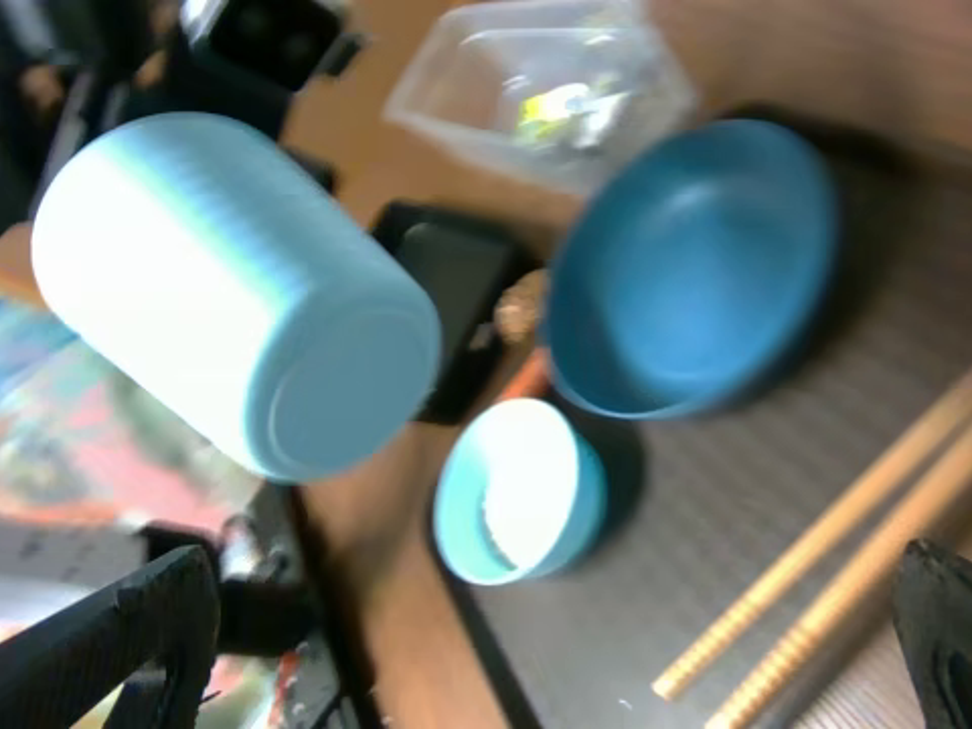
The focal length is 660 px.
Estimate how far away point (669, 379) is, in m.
0.422
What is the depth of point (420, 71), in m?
0.682
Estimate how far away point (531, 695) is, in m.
0.403
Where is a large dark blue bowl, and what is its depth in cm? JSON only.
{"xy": [699, 252], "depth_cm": 44.5}
